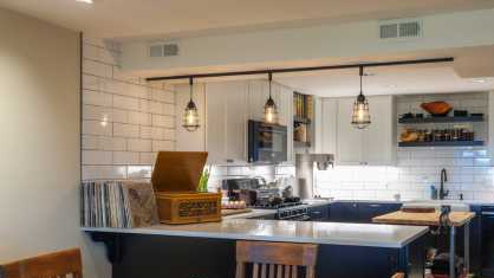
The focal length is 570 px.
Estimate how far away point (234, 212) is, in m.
5.166
